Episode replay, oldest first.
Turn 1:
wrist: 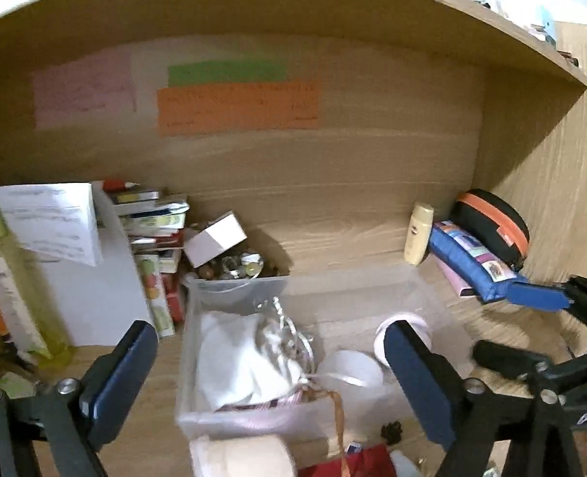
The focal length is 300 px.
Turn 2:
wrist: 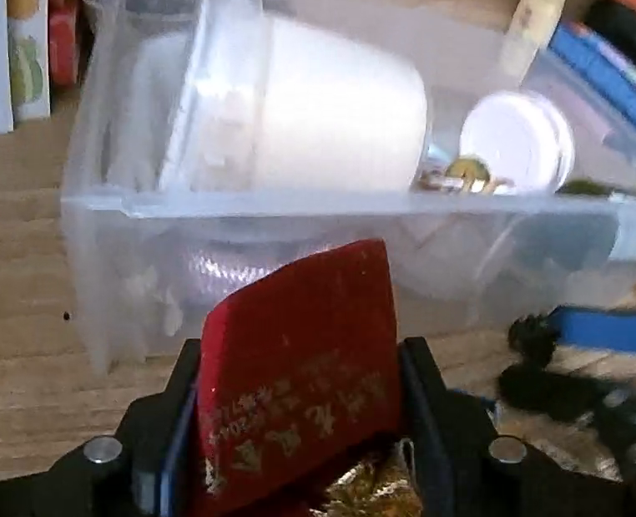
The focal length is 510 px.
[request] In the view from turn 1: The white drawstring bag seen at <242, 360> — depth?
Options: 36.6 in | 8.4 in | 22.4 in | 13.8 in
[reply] 8.4 in
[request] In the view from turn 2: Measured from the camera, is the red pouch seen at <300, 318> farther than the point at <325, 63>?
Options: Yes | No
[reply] No
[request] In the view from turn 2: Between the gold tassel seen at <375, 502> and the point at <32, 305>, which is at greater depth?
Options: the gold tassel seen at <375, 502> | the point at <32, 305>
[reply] the point at <32, 305>
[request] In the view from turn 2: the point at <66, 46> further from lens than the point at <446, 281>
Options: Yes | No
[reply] Yes
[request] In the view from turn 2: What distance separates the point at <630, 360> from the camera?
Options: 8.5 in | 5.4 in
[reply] 8.5 in
